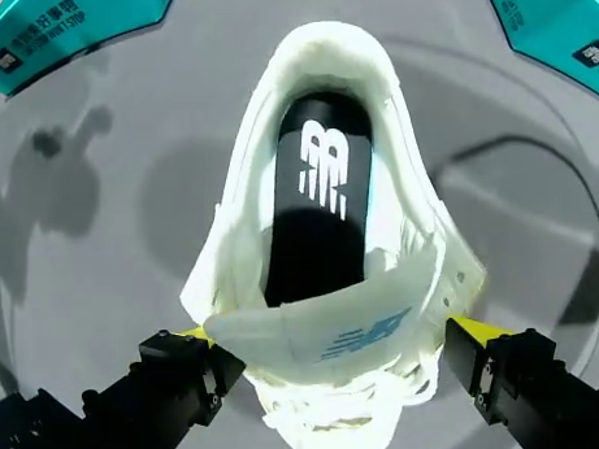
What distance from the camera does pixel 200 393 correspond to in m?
0.07

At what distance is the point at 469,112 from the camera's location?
0.20 meters

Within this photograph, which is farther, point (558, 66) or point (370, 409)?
point (558, 66)

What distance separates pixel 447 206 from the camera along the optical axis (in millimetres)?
200

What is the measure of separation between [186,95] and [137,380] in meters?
0.22

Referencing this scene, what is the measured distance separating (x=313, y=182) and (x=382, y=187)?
0.133 ft

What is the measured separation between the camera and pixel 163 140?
0.21m

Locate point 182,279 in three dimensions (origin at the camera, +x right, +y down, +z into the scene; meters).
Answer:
(-0.094, 0.043, 0.203)

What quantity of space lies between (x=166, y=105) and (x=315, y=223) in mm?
171

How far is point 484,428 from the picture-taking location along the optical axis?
0.622ft

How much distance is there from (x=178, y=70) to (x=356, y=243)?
0.22 m

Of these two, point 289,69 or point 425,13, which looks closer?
point 289,69

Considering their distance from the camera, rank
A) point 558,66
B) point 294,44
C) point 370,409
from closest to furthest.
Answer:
point 294,44 < point 370,409 < point 558,66

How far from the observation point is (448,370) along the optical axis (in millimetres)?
195

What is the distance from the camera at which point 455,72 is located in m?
0.20

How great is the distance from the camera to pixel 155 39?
8.26 inches

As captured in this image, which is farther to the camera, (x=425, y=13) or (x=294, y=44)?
(x=425, y=13)

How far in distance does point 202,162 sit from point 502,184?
261 millimetres

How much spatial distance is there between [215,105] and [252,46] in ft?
0.22

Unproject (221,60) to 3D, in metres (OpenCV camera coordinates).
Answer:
(-0.075, -0.143, 0.208)

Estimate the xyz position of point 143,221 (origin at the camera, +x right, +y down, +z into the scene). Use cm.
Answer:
(-13.1, -0.2, 20.4)

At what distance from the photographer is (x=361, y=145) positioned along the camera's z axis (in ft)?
0.52

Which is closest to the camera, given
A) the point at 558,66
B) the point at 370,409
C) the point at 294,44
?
the point at 294,44
